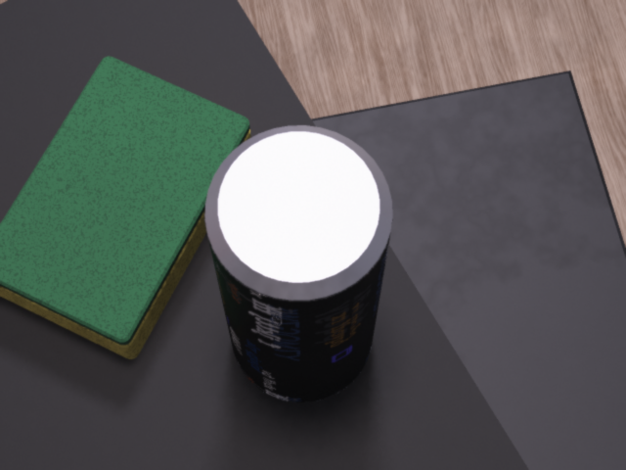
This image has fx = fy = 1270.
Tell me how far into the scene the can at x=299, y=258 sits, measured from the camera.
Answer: 348 millimeters
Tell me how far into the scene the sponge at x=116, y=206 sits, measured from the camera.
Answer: 469 millimeters
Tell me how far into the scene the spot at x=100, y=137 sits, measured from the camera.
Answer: 478 millimeters
